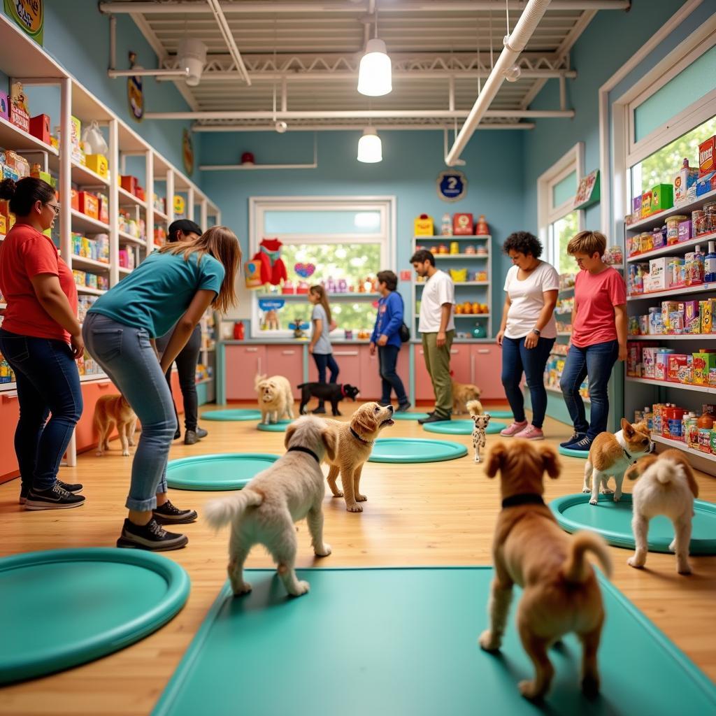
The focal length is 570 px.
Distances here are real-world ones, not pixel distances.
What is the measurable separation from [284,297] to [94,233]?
4216 millimetres

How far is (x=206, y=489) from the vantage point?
330 cm

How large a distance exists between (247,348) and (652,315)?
17.9 feet

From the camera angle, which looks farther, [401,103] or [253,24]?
[401,103]

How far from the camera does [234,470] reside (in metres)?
3.75

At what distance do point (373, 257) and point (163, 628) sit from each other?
7796mm

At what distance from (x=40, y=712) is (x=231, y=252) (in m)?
1.75

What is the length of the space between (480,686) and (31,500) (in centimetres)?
255

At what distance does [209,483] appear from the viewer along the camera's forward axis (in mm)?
3279

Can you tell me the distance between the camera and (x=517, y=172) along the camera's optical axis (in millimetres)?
8820

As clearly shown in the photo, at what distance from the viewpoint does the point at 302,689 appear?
4.59 ft

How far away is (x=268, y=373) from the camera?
27.0ft

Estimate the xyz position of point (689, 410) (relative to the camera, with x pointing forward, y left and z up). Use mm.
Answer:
(4238, -2466, -388)

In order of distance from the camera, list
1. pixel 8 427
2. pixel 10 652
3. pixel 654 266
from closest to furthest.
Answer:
pixel 10 652
pixel 8 427
pixel 654 266

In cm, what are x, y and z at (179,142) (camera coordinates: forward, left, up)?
(774, 243, 293)

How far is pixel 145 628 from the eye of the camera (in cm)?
164

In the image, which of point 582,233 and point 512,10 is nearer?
point 582,233

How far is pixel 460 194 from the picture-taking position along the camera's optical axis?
8.78m

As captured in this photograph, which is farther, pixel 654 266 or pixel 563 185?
pixel 563 185

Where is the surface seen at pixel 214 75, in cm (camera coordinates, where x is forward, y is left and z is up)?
(633, 160, 315)

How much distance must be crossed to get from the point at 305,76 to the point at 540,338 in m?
3.89

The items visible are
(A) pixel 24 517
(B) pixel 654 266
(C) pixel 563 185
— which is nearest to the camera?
(A) pixel 24 517

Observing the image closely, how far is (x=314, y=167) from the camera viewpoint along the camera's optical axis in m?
8.81
